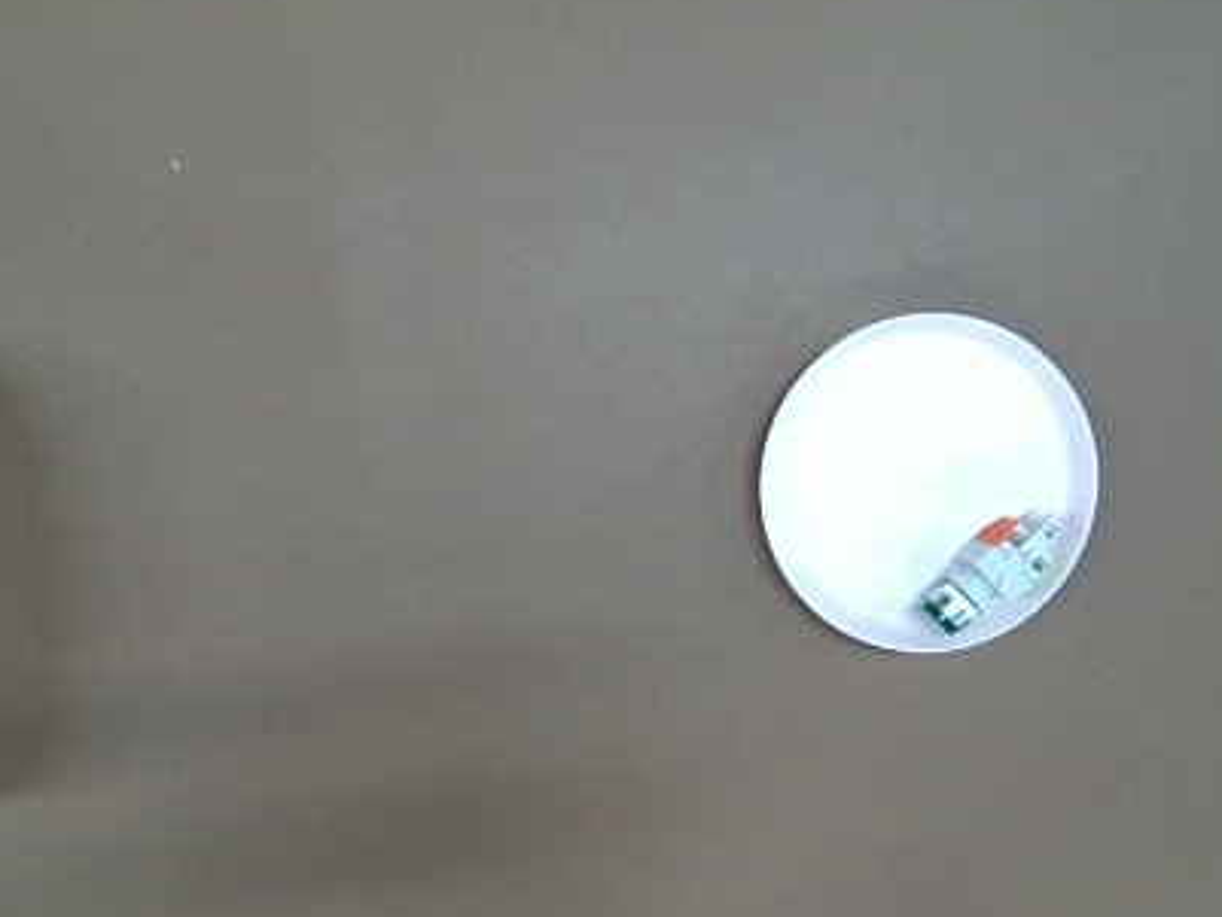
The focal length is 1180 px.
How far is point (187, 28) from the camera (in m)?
0.627
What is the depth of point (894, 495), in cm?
65.3
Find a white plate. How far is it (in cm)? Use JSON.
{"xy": [927, 428], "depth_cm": 64.7}
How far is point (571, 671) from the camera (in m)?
0.668
